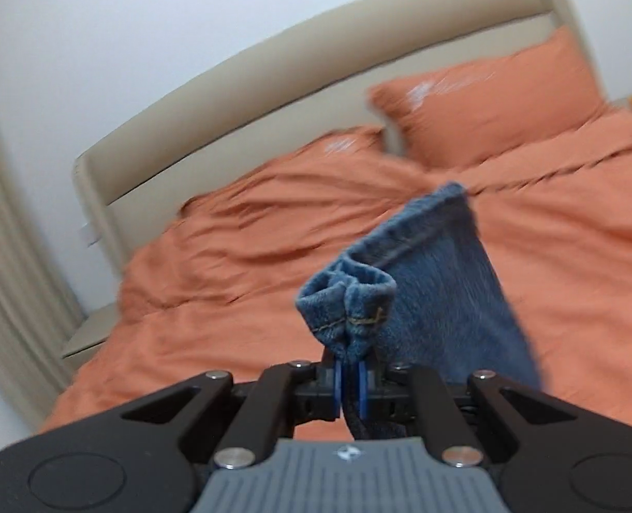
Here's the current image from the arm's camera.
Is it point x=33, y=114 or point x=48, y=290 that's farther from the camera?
point x=48, y=290
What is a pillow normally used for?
Supporting the head during sleep.
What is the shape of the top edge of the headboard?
The top edge of the headboard is gently curved.
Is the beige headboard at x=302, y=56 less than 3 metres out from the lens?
Yes
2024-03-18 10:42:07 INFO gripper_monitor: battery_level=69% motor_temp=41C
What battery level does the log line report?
The log line reports a battery level of 69%.
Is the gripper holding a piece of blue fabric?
Yes, the gripper is holding a piece of blue fabric.
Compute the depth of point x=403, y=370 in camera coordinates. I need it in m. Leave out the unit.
0.10
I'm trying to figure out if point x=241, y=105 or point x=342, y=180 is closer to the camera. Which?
point x=342, y=180
